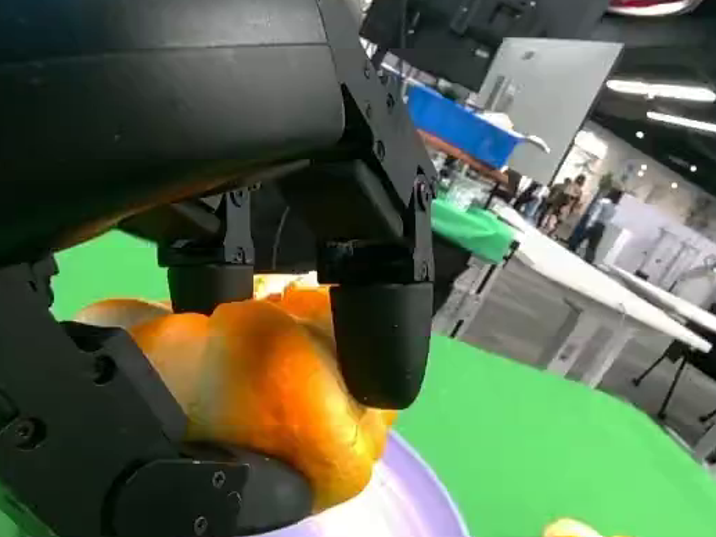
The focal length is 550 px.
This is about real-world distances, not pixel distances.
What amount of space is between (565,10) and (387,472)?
2272 mm

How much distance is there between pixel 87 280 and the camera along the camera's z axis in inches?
14.43

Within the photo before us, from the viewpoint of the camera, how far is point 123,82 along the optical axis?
62mm

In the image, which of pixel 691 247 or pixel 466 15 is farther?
pixel 691 247

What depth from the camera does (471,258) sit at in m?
1.05

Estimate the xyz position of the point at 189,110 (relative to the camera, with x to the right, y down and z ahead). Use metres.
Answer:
(-0.021, -0.019, 0.067)

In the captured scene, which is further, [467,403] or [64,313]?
[467,403]

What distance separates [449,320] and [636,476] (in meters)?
0.64

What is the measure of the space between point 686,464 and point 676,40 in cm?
532.3

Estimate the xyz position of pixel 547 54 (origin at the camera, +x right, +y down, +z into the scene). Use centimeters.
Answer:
(50.0, -56.6, 146.0)

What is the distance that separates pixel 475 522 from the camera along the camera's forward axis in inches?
12.21

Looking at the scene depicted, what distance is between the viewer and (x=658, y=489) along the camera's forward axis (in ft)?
1.56

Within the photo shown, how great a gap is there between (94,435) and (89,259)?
0.35m

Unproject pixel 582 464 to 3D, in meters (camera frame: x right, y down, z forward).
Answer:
(0.189, 0.166, 0.451)

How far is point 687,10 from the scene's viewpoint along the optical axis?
473.3 centimetres

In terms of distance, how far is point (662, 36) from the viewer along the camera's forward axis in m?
4.92

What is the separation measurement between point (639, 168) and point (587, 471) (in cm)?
550.7

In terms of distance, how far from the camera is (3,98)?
5.5cm

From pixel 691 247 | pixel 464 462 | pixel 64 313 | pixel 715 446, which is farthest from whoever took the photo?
pixel 691 247

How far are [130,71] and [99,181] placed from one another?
0.043 feet

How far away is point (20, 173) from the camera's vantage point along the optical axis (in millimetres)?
57

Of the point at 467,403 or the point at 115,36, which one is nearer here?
the point at 115,36

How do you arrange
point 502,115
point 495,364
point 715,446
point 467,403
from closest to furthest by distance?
point 467,403 → point 495,364 → point 502,115 → point 715,446
